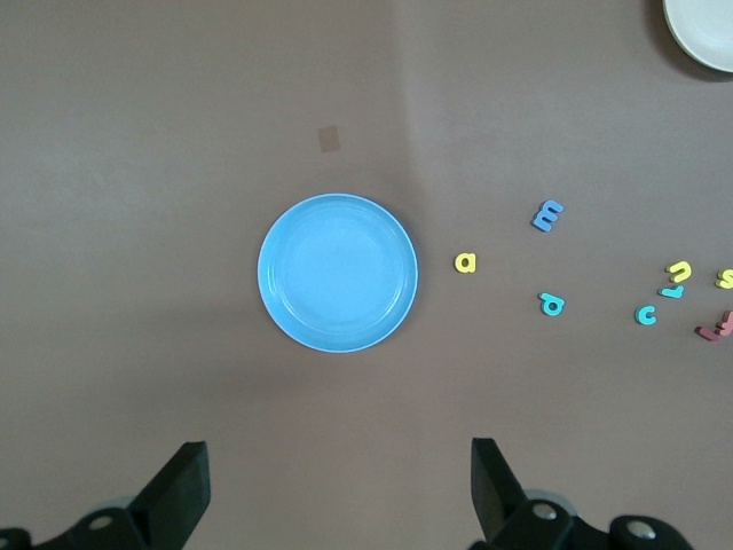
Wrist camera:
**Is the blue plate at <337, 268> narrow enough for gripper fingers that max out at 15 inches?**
Yes

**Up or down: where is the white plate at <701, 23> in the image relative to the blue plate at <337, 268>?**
Up

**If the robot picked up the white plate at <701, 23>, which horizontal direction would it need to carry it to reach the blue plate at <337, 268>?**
Left

